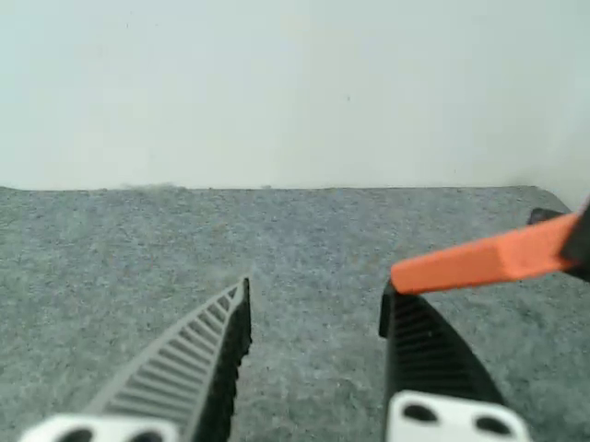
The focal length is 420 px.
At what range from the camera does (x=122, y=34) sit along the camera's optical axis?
0.406 m

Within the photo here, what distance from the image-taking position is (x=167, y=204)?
1.388 feet

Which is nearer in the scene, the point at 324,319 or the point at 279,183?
the point at 324,319

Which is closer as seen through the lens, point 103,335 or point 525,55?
point 103,335

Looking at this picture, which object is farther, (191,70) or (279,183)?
(279,183)

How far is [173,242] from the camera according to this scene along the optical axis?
0.380 m

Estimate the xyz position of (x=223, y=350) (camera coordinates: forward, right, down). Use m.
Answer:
(0.097, -0.017, 0.029)

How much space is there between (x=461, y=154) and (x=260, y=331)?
0.387 metres

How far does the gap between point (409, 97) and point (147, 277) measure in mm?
360

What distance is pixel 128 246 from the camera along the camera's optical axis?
366 millimetres

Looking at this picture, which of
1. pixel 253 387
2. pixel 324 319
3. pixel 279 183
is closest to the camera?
pixel 253 387

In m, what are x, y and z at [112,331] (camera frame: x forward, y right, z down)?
(0.295, -0.130, 0.075)

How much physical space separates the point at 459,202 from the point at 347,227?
180 millimetres

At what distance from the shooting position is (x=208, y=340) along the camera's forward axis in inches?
3.92

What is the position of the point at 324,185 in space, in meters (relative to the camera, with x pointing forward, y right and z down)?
(0.549, 0.038, -0.052)

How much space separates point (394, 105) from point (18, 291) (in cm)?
42.3

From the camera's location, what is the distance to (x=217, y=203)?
1.440ft

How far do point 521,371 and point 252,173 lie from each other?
0.352 metres

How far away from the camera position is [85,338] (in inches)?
11.31

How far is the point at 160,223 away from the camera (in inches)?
15.70

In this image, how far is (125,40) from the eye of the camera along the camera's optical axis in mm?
410

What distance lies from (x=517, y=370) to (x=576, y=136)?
40.1 cm

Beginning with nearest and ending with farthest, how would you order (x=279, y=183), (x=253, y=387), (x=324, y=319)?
(x=253, y=387) < (x=324, y=319) < (x=279, y=183)
